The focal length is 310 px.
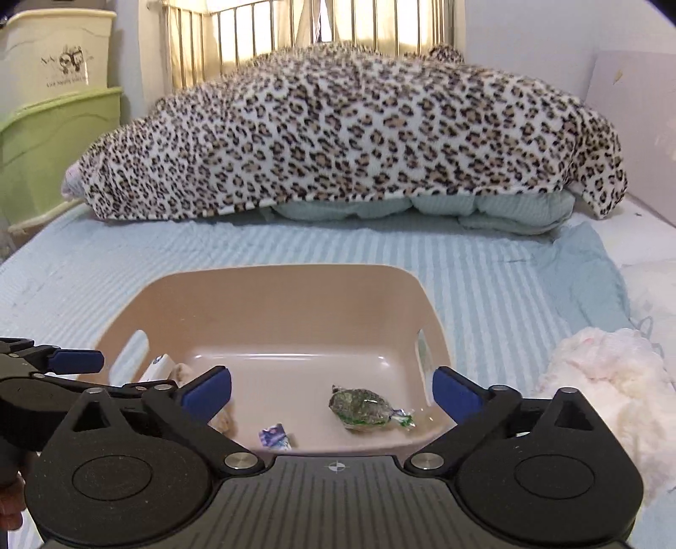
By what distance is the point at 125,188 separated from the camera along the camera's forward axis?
0.68 m

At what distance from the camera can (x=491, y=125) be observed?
1.567 ft

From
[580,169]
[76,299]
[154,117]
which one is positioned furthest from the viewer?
[154,117]

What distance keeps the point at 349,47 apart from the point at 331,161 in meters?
1.07

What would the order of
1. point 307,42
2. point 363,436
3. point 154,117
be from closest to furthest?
point 363,436
point 154,117
point 307,42

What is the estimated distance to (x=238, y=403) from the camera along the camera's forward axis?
320mm

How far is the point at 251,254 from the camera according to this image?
572 mm

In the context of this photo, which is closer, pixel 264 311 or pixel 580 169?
pixel 264 311

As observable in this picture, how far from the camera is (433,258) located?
54.1cm

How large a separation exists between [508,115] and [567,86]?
2.868 feet

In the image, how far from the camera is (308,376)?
0.35 meters

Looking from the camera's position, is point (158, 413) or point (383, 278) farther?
point (383, 278)

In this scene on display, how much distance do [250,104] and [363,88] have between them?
23.5cm

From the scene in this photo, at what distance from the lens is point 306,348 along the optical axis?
0.38 metres

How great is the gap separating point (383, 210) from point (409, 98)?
0.842 feet

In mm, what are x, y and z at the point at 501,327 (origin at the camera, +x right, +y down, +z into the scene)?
(227, 42, 393)

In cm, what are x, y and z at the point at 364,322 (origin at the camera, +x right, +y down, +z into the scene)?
(3.2, 2.9, 35.4)

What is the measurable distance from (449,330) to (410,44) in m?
1.79

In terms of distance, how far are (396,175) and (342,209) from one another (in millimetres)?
144

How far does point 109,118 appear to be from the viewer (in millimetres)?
1020

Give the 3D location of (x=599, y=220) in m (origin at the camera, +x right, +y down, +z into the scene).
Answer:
(0.598, -0.173, 0.517)

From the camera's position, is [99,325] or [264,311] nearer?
[264,311]

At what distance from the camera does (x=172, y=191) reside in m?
0.66
